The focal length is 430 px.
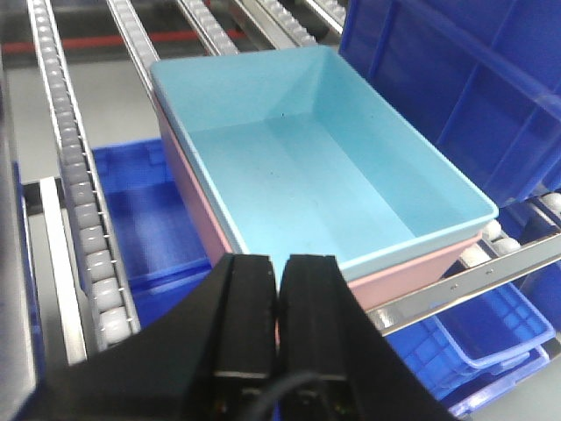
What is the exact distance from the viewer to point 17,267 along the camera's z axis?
41.5cm

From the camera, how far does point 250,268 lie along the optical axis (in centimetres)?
11.3

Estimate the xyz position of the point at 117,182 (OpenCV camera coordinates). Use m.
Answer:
(-0.432, -0.025, 1.217)

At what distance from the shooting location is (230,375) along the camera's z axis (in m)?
0.08

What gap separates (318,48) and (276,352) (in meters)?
0.52

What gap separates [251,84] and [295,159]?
112mm

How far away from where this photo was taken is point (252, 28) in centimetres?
98.1

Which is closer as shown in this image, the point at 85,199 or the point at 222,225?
the point at 222,225

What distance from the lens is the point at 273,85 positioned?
0.56 m

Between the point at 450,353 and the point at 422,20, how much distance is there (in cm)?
54.1

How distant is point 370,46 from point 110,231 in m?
0.51

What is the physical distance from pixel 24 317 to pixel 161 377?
382mm

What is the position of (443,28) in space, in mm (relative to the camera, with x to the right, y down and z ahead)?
(233, -221, 585)

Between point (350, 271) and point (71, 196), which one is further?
point (71, 196)

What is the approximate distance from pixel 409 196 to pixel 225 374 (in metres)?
0.42

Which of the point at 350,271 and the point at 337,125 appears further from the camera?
the point at 337,125

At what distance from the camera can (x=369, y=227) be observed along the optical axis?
474 mm

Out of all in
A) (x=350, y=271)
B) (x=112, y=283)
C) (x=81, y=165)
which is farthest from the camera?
(x=81, y=165)

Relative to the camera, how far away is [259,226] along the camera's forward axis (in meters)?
0.47

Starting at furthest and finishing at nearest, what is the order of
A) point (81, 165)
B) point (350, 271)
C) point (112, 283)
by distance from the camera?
point (81, 165) > point (112, 283) > point (350, 271)

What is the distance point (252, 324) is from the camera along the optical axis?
9.0cm

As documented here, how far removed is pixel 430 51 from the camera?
62.0cm

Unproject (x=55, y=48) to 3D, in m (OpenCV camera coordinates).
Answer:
(-0.382, -0.254, 0.767)
